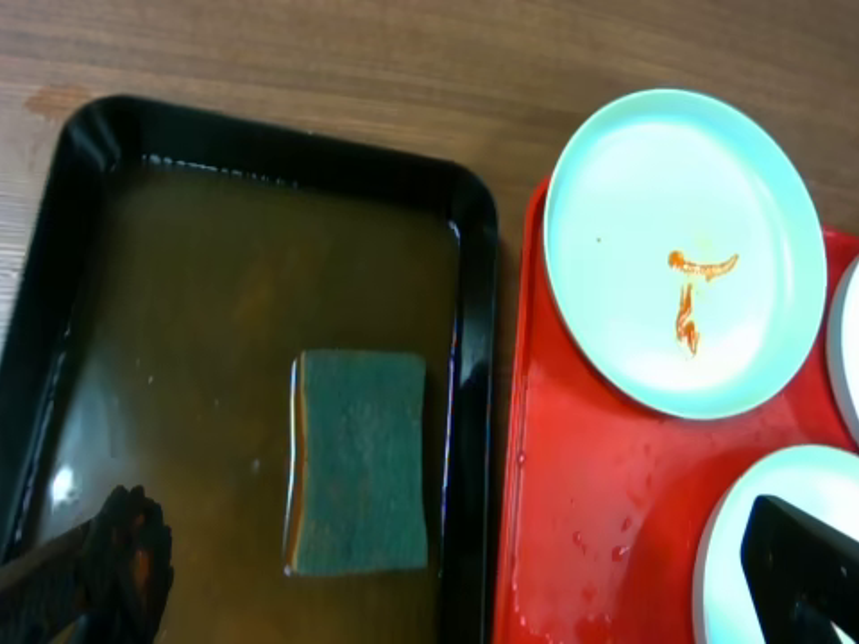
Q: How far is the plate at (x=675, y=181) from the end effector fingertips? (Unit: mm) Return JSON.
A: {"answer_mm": 299}
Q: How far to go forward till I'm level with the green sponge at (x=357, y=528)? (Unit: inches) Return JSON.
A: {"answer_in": 4}
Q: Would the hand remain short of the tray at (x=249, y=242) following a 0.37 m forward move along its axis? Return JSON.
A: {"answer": false}
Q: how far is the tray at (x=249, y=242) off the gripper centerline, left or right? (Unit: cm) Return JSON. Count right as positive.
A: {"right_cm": -10}
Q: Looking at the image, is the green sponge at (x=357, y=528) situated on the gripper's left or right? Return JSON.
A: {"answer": "left"}
